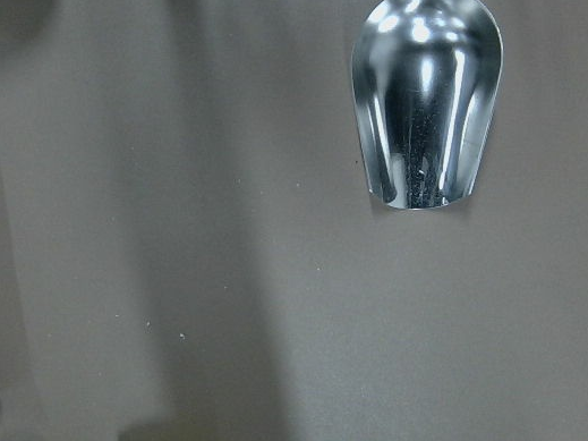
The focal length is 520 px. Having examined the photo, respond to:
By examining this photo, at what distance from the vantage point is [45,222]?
39.7 cm

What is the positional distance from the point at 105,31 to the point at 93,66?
27 millimetres

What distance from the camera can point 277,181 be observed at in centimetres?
38.1

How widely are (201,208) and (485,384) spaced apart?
0.796 ft

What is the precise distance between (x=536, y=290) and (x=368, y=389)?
14.0 cm

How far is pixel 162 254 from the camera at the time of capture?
39.1cm

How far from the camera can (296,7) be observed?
37.2cm

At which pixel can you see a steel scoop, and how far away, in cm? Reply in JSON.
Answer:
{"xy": [429, 93], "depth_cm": 34.1}

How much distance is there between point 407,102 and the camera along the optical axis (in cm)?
34.4

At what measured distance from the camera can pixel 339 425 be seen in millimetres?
389

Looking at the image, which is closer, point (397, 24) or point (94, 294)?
point (397, 24)

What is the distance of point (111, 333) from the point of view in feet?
1.306

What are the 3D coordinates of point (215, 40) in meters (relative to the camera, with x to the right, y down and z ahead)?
(-0.057, -0.131, 0.378)

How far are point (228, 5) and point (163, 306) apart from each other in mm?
226

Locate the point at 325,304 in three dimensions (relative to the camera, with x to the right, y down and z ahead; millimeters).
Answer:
(23, 61, 384)

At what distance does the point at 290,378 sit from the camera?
0.389 meters

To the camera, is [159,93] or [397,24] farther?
[159,93]
